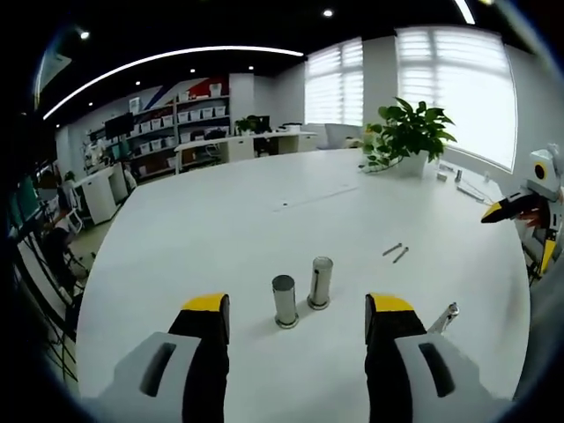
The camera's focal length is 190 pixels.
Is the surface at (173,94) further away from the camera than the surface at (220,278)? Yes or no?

Yes.

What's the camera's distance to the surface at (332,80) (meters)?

Roughly 2.897 metres.

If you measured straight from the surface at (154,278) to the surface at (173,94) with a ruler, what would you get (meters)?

Roughly 5.582 metres.

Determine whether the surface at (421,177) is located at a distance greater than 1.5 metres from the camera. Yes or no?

No.

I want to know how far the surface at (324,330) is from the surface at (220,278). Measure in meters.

Roughly 0.151 metres.

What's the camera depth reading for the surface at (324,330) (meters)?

Roughly 0.168 metres.

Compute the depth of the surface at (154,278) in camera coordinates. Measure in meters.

Roughly 0.215 metres.

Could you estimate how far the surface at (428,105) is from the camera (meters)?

Roughly 1.617 metres.

